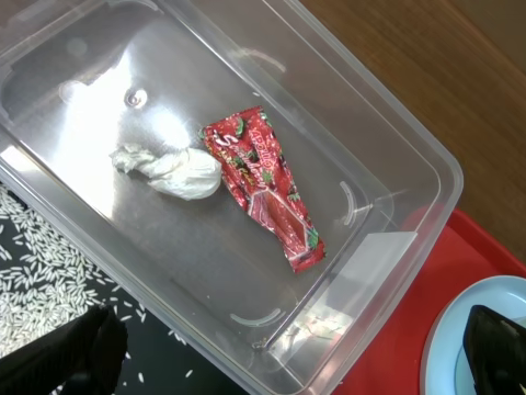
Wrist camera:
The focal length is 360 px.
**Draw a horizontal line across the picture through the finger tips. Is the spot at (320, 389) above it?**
no

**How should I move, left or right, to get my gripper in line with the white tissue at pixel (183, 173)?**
left

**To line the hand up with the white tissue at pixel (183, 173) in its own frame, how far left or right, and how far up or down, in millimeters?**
77 mm left, 20 mm down

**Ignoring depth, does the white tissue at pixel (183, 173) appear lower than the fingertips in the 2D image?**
no

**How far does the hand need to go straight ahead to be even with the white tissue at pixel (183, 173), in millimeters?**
156 mm

